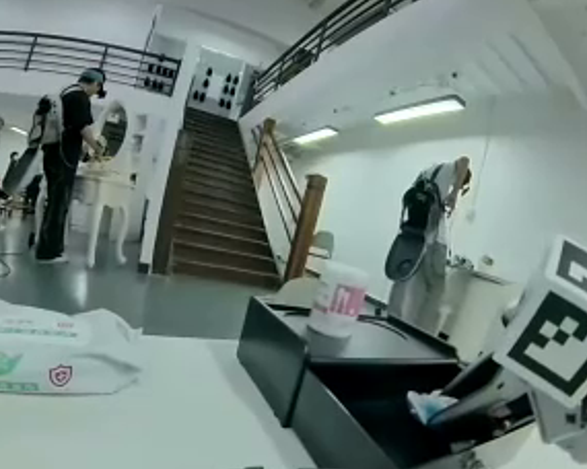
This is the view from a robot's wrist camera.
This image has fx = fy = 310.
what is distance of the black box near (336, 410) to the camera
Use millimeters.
194
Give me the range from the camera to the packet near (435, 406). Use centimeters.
26
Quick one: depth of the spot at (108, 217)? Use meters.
2.97
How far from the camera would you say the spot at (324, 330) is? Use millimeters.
327
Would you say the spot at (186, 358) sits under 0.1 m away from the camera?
No
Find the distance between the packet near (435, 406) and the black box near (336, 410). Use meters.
0.13
